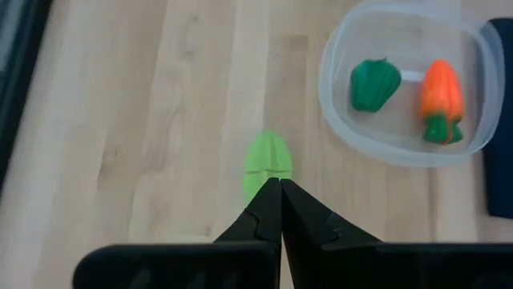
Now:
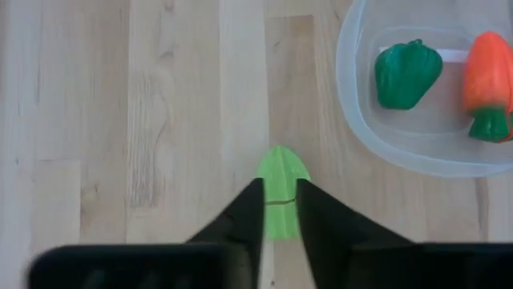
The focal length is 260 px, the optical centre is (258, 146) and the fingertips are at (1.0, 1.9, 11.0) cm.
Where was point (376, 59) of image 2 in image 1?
[351, 71]
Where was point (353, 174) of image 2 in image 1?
[328, 161]
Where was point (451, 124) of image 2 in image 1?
[409, 129]
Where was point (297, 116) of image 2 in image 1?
[287, 111]
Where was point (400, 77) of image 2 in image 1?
[367, 84]
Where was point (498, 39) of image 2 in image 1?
[447, 66]
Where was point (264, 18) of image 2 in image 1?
[269, 34]
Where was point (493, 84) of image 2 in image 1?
[440, 98]
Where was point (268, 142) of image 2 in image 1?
[262, 129]
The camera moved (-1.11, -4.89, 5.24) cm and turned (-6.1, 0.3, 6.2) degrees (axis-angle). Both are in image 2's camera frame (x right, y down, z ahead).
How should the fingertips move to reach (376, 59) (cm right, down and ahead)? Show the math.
In image 1: (351, 71)
Lens distortion: small
With the camera's turn undone = (351, 71) rotated by (6.1, -0.3, -6.2) degrees = (343, 30)
Disparity in x = 343 - 376 = -33 px
Pixels from centre = 343 - 258 = 85 px
Depth = (focal length * move right - pixels from centre * move ahead) / disparity = (260 * (-1.11) - 85 * 5.24) / (-33) = (-288.6 - 445.4) / (-33) = -734 / (-33) = 22.2 cm
Right of the camera = (x - centre x) * depth / focal length = (376 - 258) * 22.2 / 260 = 10.1 cm
Down from the camera = (y - centre y) * depth / focal length = (59 - 146) * 22.2 / 260 = -7.4 cm
Offset = (right, down, depth) - fingertips = (10.1, -7.4, 22.2) - (1.0, 1.9, 11.0) = (9.1, -9.3, 11.2) cm
Is that point where the fingertips would close? no
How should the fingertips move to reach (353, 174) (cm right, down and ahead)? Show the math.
In image 1: (328, 161)
Lens distortion: small
With the camera's turn undone = (328, 161) rotated by (6.1, -0.3, -6.2) degrees = (326, 126)
Disparity in y = 126 - 174 = -48 px
Pixels from centre = 126 - 146 = -20 px
Depth = (focal length * move down - pixels from centre * move ahead) / disparity = (260 * (-4.89) - (-20) * 5.24) / (-48) = (-1271.4 - (-104.8)) / (-48) = -1166.6 / (-48) = 24.3 cm
Right of the camera = (x - centre x) * depth / focal length = (353 - 258) * 24.3 / 260 = 8.9 cm
Down from the camera = (y - centre y) * depth / focal length = (174 - 146) * 24.3 / 260 = 2.6 cm
Offset = (right, down, depth) - fingertips = (8.9, 2.6, 24.3) - (1.0, 1.9, 11.0) = (7.9, 0.7, 13.3) cm
Is that point where the fingertips would close? no
